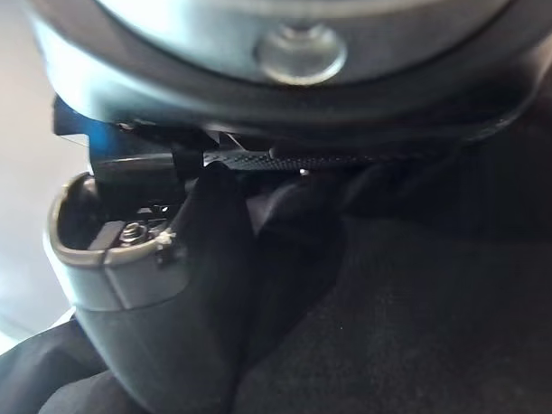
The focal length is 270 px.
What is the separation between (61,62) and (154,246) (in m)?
0.034

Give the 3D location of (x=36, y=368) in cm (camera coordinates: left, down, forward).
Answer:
(11.3, 7.6, 12.8)

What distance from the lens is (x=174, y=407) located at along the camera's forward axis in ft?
0.178

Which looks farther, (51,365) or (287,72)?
(51,365)

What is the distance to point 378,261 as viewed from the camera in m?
0.077

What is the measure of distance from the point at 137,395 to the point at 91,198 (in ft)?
0.140

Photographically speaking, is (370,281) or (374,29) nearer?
(374,29)

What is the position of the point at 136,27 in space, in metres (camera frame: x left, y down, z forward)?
(0.019, -0.025, 0.038)

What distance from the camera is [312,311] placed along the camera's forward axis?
0.217 feet

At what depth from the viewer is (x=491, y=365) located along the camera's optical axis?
51mm

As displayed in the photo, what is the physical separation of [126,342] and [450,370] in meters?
0.061

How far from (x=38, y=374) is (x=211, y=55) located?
0.167m

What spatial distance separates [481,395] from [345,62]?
0.062 m

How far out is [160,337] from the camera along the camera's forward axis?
0.163ft

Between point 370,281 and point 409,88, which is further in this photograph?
point 370,281

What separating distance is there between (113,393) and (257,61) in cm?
8.2

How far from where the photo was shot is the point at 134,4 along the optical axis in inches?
1.40

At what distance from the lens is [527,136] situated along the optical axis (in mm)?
79

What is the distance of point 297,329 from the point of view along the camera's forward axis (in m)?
0.063

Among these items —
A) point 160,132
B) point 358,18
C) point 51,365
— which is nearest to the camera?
point 358,18

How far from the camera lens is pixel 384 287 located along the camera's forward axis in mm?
69

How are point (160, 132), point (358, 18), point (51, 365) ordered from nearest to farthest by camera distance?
1. point (358, 18)
2. point (160, 132)
3. point (51, 365)

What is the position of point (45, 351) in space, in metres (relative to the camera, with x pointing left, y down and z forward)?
(0.113, 0.070, 0.134)
